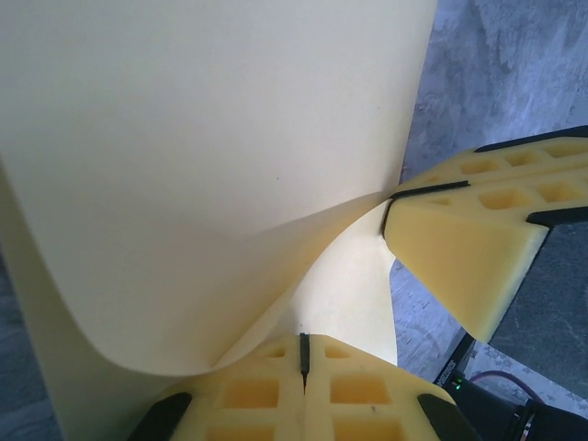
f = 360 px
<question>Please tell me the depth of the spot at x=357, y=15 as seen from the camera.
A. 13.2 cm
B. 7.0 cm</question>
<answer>B. 7.0 cm</answer>
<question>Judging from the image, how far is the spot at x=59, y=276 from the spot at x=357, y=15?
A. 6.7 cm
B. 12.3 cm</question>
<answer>A. 6.7 cm</answer>
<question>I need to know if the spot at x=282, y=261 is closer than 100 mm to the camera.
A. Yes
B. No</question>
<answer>A. Yes</answer>
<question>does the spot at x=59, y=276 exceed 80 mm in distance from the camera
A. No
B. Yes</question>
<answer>A. No</answer>
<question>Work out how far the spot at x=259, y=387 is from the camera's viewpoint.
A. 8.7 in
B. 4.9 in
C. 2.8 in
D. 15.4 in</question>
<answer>C. 2.8 in</answer>
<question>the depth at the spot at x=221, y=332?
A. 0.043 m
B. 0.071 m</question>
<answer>B. 0.071 m</answer>
